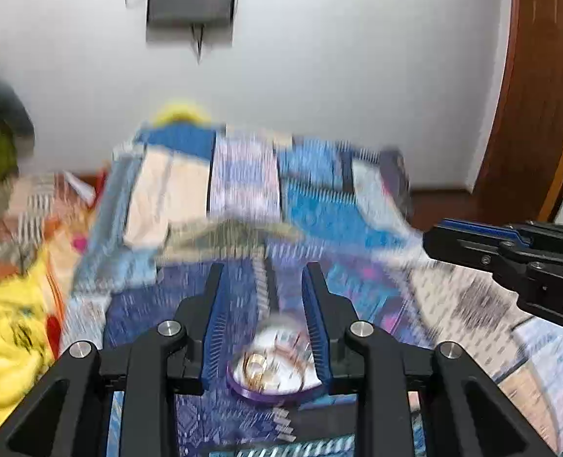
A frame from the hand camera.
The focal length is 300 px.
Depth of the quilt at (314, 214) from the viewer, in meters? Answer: 0.700
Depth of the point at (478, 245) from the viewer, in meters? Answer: 0.127
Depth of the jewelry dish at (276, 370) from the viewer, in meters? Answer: 0.267
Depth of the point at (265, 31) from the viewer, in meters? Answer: 1.194
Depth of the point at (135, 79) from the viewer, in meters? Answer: 1.176
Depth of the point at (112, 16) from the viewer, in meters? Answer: 0.962
